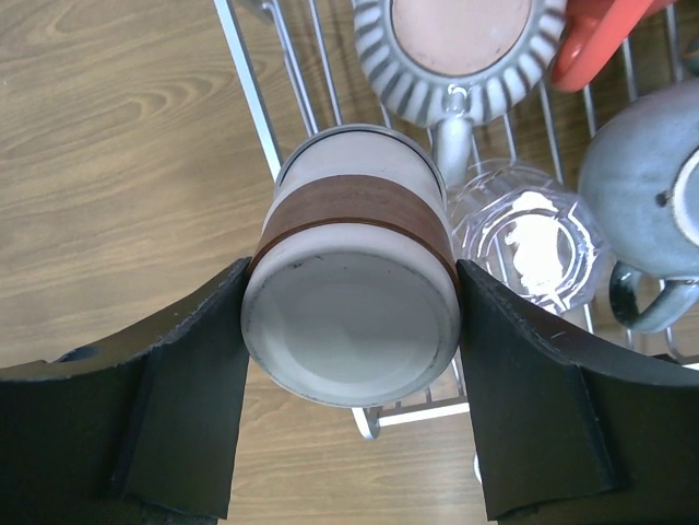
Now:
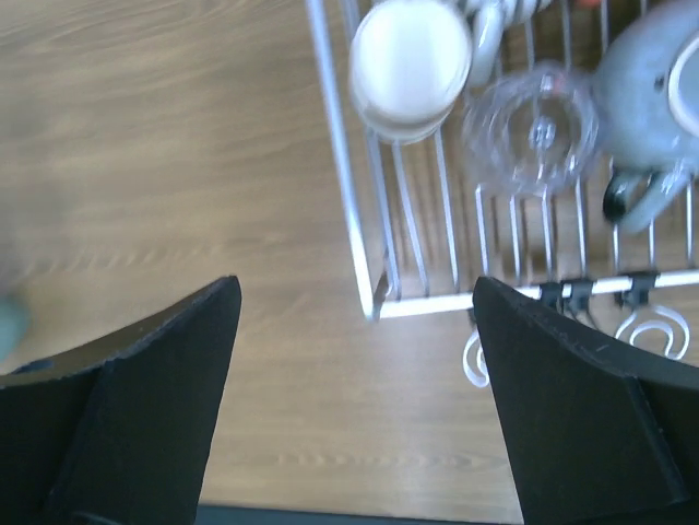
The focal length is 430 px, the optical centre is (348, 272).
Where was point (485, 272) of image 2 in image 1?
hidden
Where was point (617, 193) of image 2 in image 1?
[623, 279]
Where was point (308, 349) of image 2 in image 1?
[313, 443]
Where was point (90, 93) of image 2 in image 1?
[48, 202]
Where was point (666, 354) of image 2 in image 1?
hidden
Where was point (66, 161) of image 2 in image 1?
[34, 273]
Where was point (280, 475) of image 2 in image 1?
out of view
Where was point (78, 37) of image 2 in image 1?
[27, 146]
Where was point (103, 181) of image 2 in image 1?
[75, 290]
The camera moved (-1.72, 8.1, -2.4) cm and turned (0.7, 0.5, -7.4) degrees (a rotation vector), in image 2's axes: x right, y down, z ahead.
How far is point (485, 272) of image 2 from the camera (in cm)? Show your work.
In image 1: hidden, so can't triangulate
Depth ~ 37.1 cm
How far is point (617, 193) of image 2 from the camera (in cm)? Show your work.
In image 1: (623, 279)
Lens distortion: small
With the camera's turn undone = (623, 279) rotated by (-0.7, -0.5, 7.4) degrees = (614, 319)
Parallax in y = 319 - 193 = 126 px
Pixels from centre = 319 - 272 = 47 px
Depth = (focal length * move down - pixels from centre * move ahead) / parallax = (430 * 8.1 - 47 * (-2.4)) / 126 = (3483 - (-112.8)) / 126 = 3595.8 / 126 = 28.5 cm
